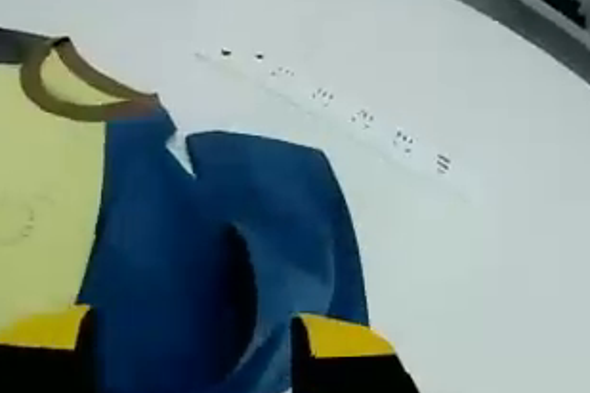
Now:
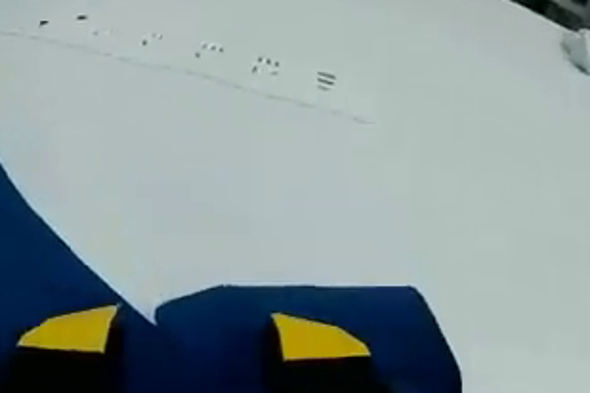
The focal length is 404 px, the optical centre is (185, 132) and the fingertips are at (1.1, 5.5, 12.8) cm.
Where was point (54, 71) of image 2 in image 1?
[235, 103]
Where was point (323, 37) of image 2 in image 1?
[449, 120]
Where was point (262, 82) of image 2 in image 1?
[398, 156]
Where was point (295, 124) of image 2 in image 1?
[416, 198]
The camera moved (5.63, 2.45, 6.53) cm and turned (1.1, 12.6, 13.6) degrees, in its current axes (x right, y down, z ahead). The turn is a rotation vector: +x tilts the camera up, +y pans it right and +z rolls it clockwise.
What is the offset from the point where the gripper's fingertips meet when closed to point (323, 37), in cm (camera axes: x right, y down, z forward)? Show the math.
Same point in image 1: (449, 120)
Lens distortion: too large to triangulate
Depth by eye ≈ 32.9 cm
Right of the camera ≈ 11.9 cm
Down from the camera ≈ -8.3 cm
Offset = (right, down, depth) - fingertips = (11.9, -8.3, 32.9) - (1.1, 5.5, 12.8) = (10.8, -13.8, 20.1) cm
Would the fingertips close on that exact spot? no
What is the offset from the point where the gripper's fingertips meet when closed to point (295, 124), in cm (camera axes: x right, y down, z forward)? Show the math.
Same point in image 1: (416, 198)
Lens distortion: noticeable, but triangulation still works here
Without the rotation = (416, 198) rotated by (-1.1, -12.6, -13.6) degrees = (319, 158)
Shift in y = 158 - 124 = 34 px
Pixels from centre = 158 - 132 = 26 px
Depth = (focal length × move down - pixels from centre × move ahead) / shift = (404 × 2.45 - 26 × 6.53) / 34 = (989.8 - 169.78) / 34 = 820.02 / 34 = 24.1 cm
Right of the camera ≈ 6.7 cm
Down from the camera ≈ -0.4 cm
Offset = (right, down, depth) - fingertips = (6.7, -0.4, 24.1) - (1.1, 5.5, 12.8) = (5.6, -5.9, 11.3) cm
Would the fingertips close on that exact spot? no
